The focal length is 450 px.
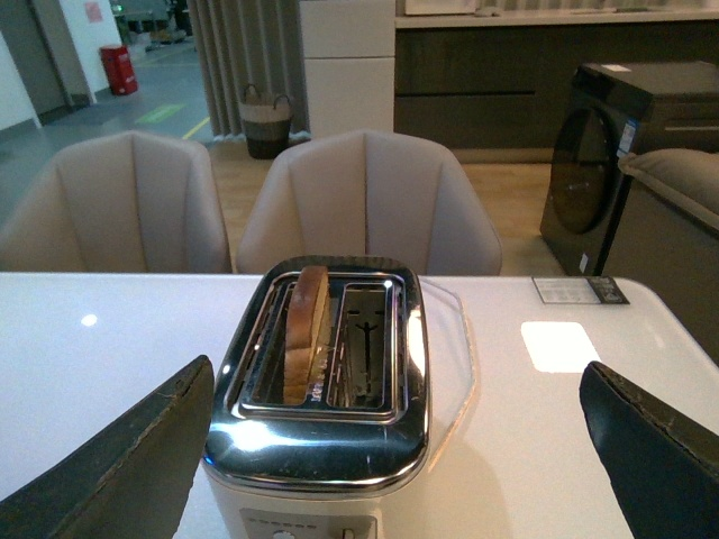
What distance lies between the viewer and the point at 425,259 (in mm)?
911

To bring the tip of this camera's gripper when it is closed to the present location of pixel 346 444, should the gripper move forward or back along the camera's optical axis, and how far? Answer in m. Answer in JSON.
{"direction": "forward", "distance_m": 0.173}

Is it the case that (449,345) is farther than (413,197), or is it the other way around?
(413,197)

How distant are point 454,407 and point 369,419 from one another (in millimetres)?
265

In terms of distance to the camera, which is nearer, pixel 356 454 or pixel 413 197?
pixel 356 454

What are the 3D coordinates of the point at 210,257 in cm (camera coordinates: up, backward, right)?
(3.4, -88.9, -29.7)

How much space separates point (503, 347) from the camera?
610mm

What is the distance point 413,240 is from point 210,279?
398 millimetres

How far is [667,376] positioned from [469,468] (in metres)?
0.310

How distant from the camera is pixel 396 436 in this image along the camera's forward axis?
0.278 meters

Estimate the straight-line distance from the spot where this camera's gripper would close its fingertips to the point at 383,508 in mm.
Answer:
208

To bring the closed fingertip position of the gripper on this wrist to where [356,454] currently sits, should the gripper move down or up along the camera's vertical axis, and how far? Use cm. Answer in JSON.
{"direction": "down", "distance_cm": 8.6}

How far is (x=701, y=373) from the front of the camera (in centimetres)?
57.1

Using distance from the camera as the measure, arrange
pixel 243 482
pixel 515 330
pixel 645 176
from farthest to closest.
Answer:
1. pixel 645 176
2. pixel 515 330
3. pixel 243 482

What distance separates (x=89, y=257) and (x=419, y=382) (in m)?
0.933

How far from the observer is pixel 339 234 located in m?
0.918

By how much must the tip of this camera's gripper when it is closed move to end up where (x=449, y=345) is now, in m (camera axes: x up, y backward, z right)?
(-0.074, -0.513, 0.115)

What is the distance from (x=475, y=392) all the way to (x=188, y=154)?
2.400 ft

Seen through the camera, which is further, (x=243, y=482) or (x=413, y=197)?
(x=413, y=197)

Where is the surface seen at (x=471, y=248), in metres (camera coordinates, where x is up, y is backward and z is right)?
(0.049, -0.836, 0.208)

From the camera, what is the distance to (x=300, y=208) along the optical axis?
887 millimetres

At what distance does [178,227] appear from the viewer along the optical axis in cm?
94.8

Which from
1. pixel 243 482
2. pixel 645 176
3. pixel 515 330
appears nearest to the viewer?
pixel 243 482

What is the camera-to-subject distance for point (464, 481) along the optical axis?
1.476 feet

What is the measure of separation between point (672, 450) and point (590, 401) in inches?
0.90

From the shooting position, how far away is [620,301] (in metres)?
0.692

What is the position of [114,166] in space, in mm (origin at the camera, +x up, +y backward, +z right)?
(230, -944, -523)
